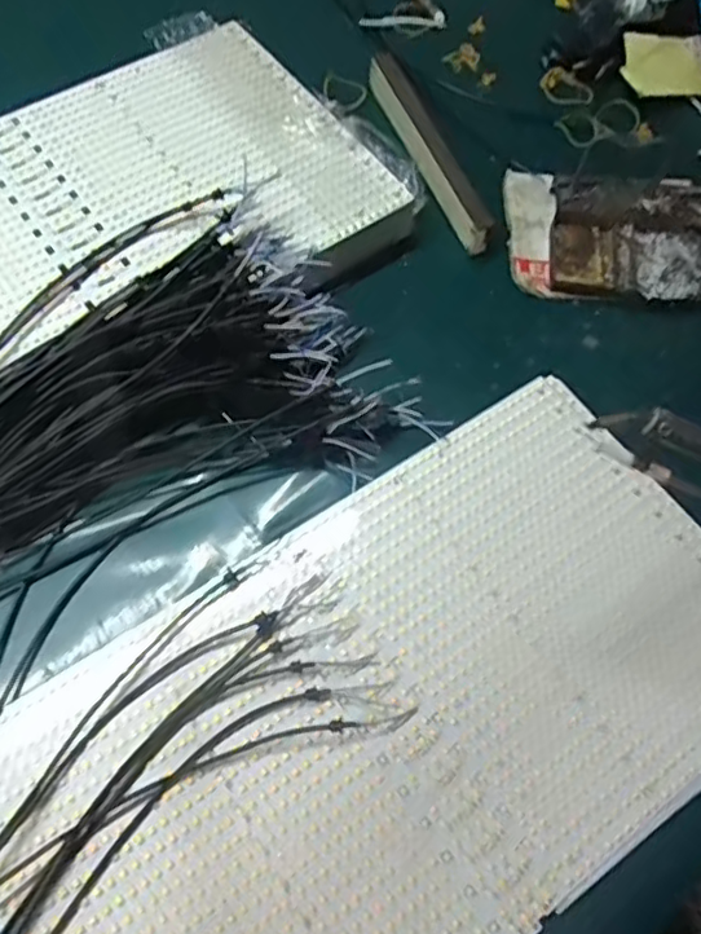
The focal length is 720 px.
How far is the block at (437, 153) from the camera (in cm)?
56.9
